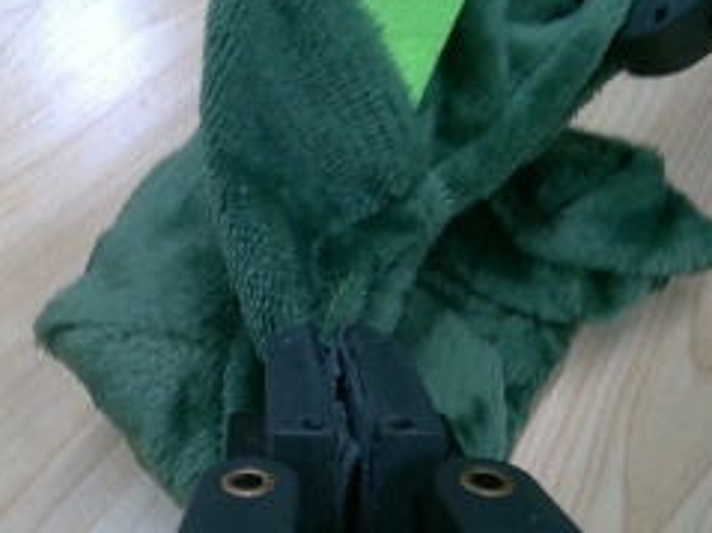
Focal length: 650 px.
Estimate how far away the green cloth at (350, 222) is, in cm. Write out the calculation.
True span ≈ 14.1 cm
Endpoints: (90, 256), (666, 182)
Span in pixels = √((666 - 90)² + (256 - 182)²) = 581 px
Depth = focal length · true span / span in pixels = 650 · 14.1 / 581 = 15.8 cm
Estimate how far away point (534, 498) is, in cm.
6.8
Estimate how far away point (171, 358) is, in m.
0.115
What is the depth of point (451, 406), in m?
0.136
